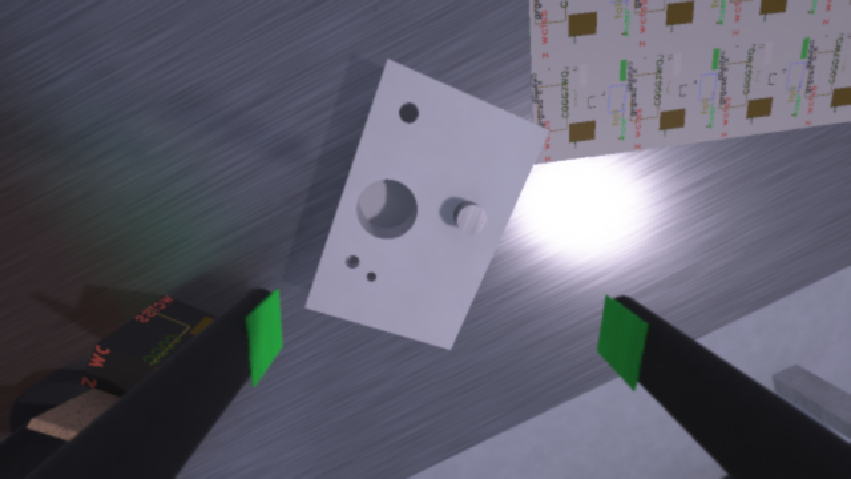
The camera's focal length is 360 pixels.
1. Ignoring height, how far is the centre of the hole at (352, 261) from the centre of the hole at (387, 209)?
Approximately 4.7 centimeters.
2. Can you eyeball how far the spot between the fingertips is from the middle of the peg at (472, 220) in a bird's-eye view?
Approximately 4.2 centimeters.
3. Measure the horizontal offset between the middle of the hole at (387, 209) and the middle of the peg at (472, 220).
Approximately 5.9 centimeters.
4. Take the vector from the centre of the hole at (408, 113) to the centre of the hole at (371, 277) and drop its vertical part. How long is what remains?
Approximately 12.1 centimeters.
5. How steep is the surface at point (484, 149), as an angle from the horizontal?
Approximately 0 degrees.
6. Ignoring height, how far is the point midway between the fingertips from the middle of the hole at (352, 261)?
Approximately 5.7 centimeters.
